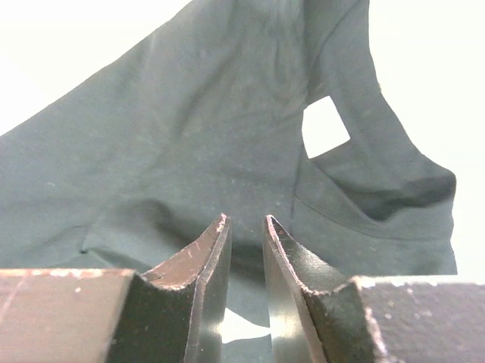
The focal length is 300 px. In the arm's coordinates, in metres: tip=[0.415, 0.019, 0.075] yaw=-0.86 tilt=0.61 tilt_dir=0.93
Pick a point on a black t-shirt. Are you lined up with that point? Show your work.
Black t-shirt: at (189, 151)
Spot straight below the gripper: (260, 185)
Gap right in the image ≈ -0.051 m
Gap up in the image ≈ 0.024 m
Image right, in the arm's axes = (cos(yaw), sin(yaw)) = (cos(-0.86), sin(-0.86)) = (0.652, -0.758)
Image up, in the arm's axes = (-sin(yaw), cos(yaw)) = (0.758, 0.652)
Move = gap right × image right + gap up × image up = -0.051 × (0.652, -0.758) + 0.024 × (0.758, 0.652) = (-0.015, 0.054) m
Goal = tip + move = (0.415, 0.019) + (-0.015, 0.054) = (0.400, 0.073) m
Distance to move = √((-0.015)² + 0.054²) = 0.056 m
Lined up (within 0.02 m)? 0.056 ≥ 0.02, so no
